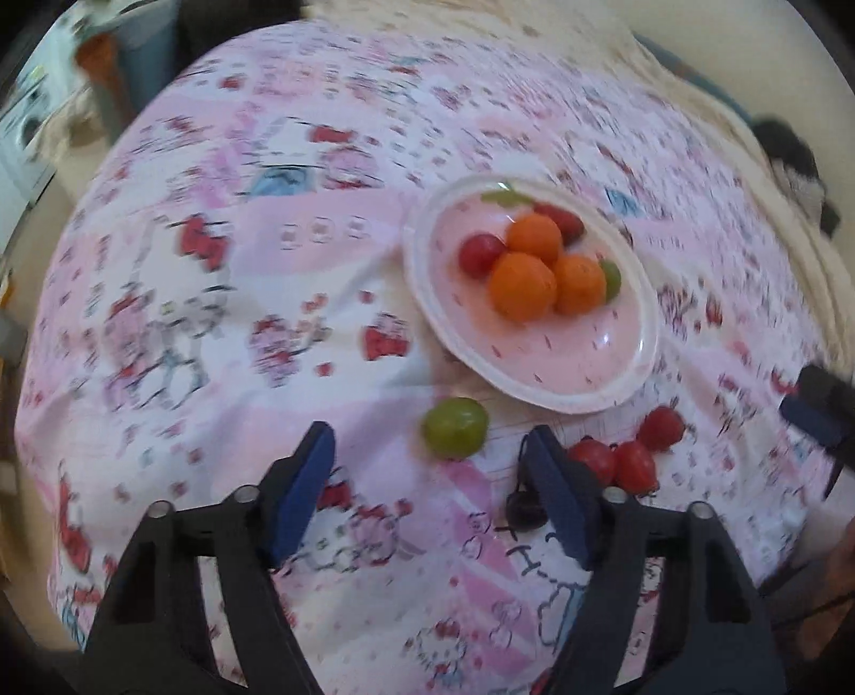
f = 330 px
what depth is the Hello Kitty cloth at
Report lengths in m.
0.168
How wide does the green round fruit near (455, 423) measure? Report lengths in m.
0.032
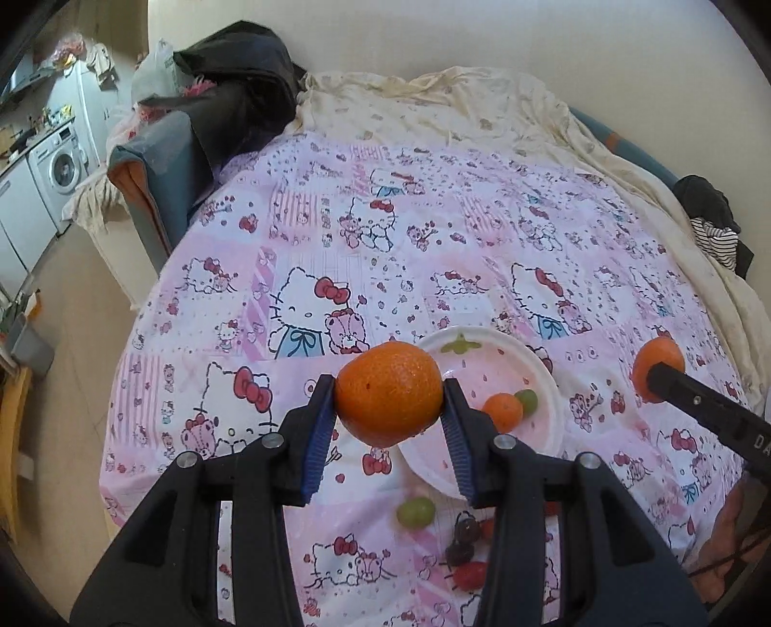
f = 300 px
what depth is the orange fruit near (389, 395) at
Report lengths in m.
0.095
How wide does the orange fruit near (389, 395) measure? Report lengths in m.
0.041
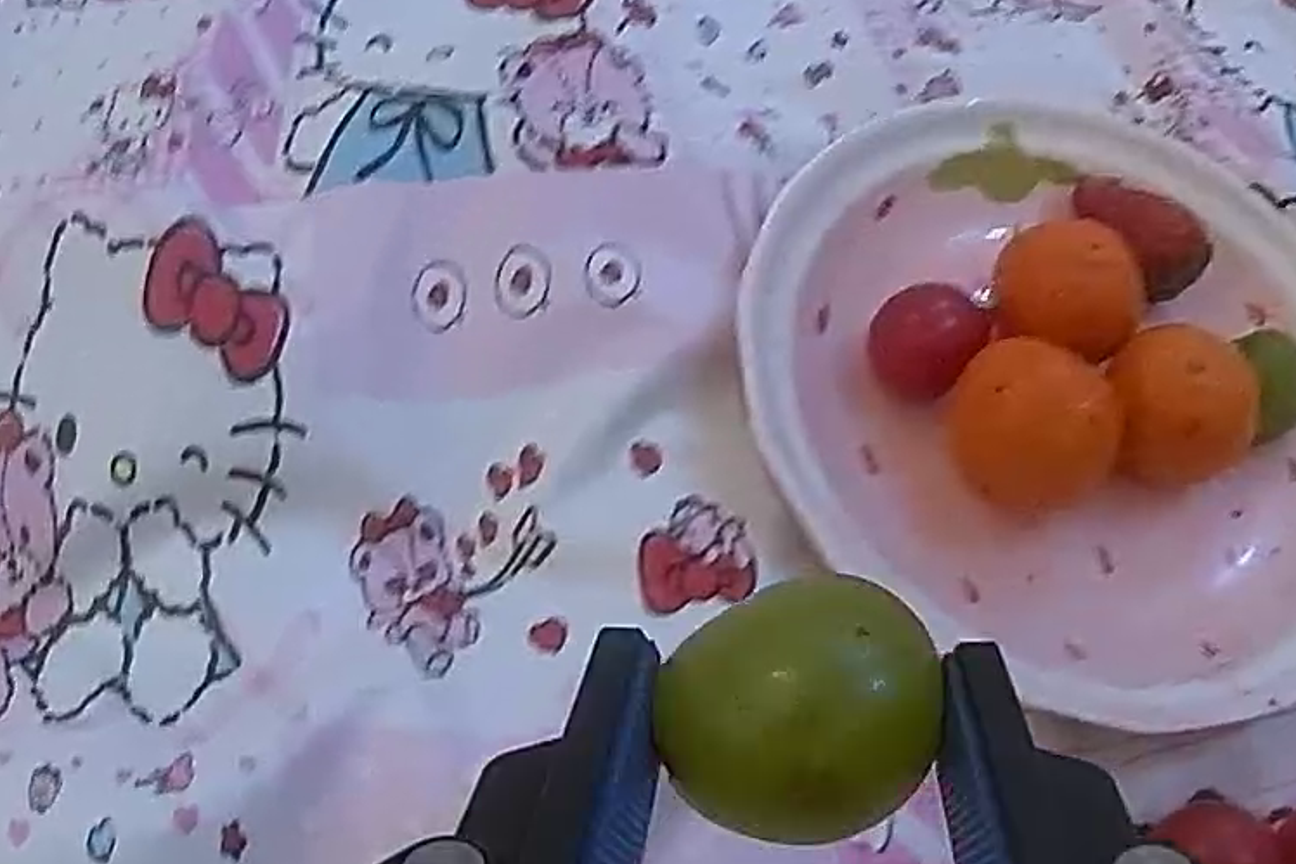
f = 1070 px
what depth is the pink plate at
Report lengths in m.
0.261
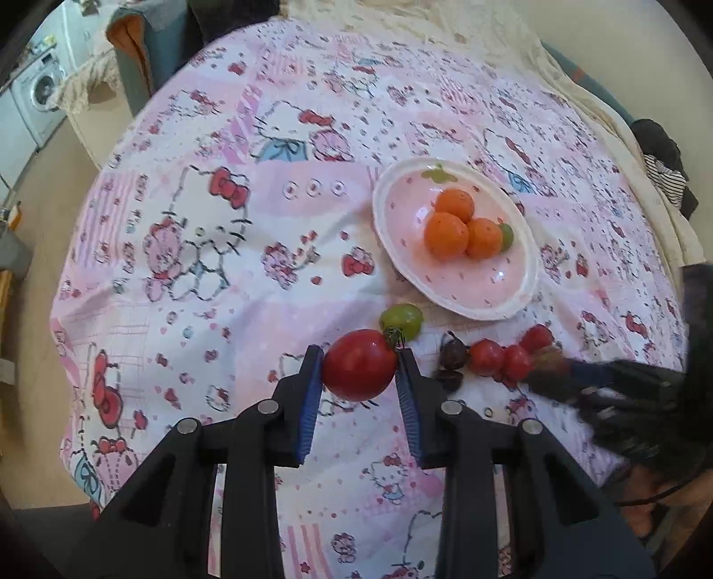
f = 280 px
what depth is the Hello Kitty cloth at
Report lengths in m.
0.214
